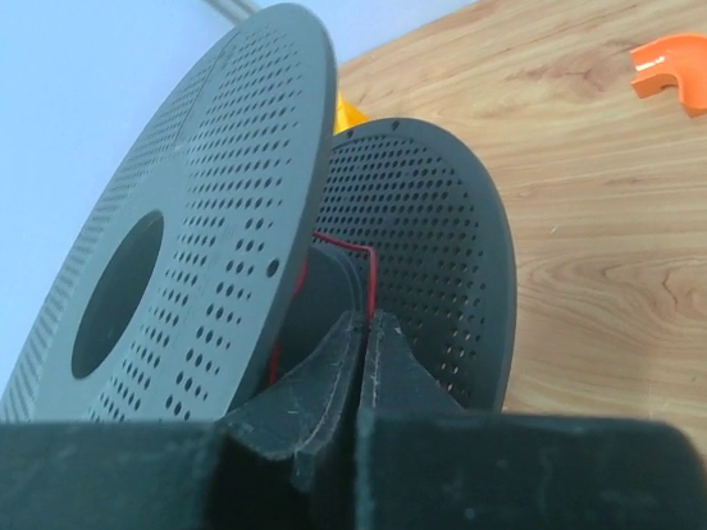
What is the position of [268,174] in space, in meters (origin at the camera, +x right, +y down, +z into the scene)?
(-0.018, -0.020, 0.120)

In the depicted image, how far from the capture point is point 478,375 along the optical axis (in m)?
0.134

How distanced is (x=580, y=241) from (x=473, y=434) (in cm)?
37.8

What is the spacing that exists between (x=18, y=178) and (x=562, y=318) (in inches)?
22.07

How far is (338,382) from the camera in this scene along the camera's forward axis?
0.095 m

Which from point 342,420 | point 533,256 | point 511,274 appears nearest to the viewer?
point 342,420

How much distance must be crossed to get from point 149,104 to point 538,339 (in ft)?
1.782

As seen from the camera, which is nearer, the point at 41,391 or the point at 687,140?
the point at 41,391

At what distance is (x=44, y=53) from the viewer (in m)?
0.611

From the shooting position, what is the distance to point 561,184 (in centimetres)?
40.9

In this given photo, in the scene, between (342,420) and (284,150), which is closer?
(342,420)

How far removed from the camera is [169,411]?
0.112 metres

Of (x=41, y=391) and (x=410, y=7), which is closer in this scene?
(x=41, y=391)

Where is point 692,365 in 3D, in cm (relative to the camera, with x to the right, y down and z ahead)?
(18.6, 5.5, 29.0)

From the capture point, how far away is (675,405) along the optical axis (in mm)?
289

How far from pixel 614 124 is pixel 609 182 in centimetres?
5.0

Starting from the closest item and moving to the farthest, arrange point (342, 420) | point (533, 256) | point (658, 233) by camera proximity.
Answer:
point (342, 420)
point (658, 233)
point (533, 256)

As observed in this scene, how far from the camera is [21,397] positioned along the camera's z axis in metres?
0.200

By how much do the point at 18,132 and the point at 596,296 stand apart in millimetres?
591

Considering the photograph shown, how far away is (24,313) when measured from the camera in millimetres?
597

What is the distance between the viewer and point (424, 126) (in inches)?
7.48

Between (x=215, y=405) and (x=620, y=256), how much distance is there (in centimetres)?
32.1

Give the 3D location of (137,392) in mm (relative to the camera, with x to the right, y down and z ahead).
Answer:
(-48, 29, 127)
